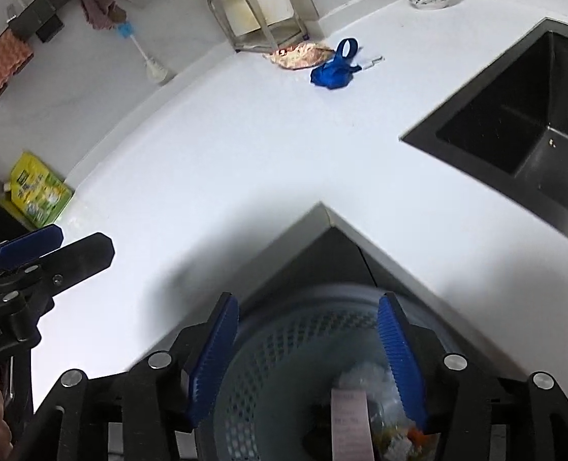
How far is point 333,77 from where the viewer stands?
0.358m

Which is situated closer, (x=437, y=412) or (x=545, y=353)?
(x=437, y=412)

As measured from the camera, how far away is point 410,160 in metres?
0.247

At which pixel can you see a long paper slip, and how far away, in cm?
(354, 447), 33.1 cm

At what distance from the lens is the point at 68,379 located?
6.5 cm

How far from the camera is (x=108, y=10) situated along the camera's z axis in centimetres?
41.8

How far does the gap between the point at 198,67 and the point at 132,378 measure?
29.46 inches

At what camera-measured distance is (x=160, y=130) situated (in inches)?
22.13

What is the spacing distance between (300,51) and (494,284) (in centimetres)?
43.7

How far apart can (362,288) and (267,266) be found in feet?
0.286

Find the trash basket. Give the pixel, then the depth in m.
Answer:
(255, 416), 0.329 m

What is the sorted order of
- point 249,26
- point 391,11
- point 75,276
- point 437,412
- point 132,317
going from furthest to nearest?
point 249,26 > point 391,11 > point 132,317 > point 75,276 > point 437,412

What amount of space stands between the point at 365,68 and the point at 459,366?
399 mm

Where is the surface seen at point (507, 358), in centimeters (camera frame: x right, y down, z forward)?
(12.7, 7.5, 13.4)

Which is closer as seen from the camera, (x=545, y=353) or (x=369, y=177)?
(x=545, y=353)

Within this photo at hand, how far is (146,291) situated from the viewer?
0.980 ft

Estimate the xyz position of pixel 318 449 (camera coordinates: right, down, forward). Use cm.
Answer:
(4.4, 31.9, 37.3)

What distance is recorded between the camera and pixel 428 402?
0.063 meters

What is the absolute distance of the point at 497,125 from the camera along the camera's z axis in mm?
302
